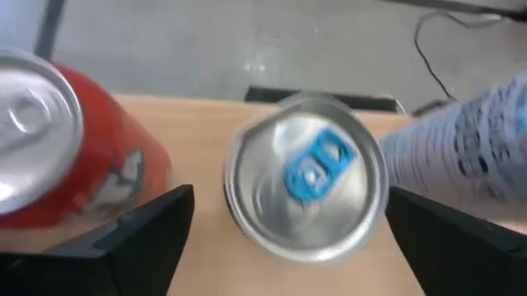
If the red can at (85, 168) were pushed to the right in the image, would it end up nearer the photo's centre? yes
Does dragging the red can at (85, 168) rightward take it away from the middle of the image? no
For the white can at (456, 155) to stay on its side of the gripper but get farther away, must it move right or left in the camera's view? right
